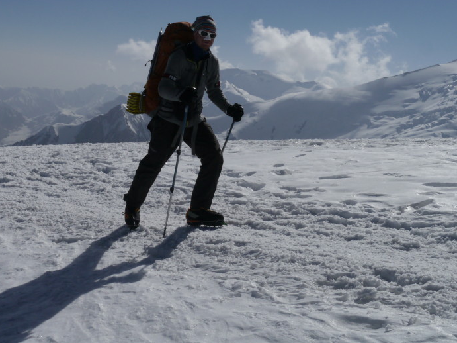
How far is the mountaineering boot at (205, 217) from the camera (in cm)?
755.0
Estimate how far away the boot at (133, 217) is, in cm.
747.0
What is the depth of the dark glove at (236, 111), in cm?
745.0
